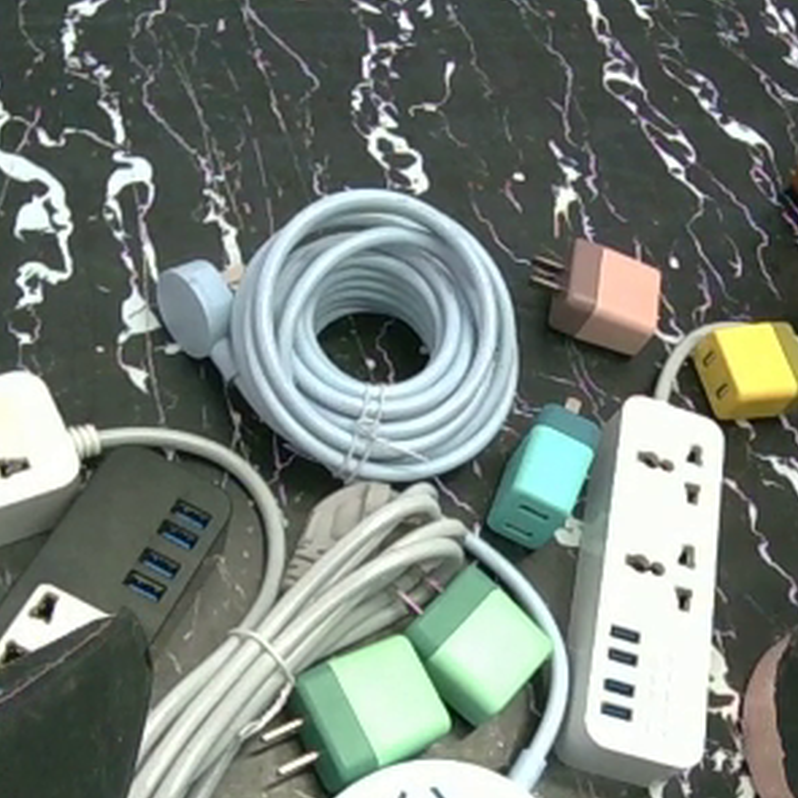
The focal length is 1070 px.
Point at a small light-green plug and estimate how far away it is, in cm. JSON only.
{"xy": [480, 647], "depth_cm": 38.7}
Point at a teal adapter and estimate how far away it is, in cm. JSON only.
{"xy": [547, 472], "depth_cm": 41.4}
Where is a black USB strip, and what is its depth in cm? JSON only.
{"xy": [131, 545], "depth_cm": 36.0}
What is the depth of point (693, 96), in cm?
60.8
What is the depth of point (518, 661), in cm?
39.0
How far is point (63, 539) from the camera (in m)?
0.353
